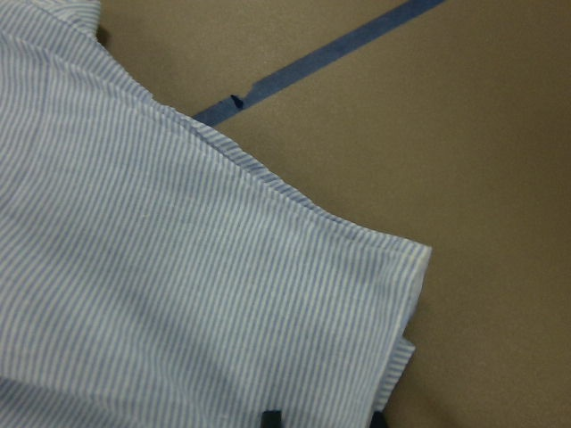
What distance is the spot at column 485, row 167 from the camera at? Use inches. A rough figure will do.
7 in
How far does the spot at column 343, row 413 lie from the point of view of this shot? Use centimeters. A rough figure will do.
15 cm
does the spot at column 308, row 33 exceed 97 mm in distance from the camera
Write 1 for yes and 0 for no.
1
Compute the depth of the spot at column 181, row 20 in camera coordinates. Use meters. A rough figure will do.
0.21 m
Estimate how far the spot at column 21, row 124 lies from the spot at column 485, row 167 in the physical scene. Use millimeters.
206 mm
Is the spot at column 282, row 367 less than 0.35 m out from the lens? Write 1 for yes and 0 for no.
1
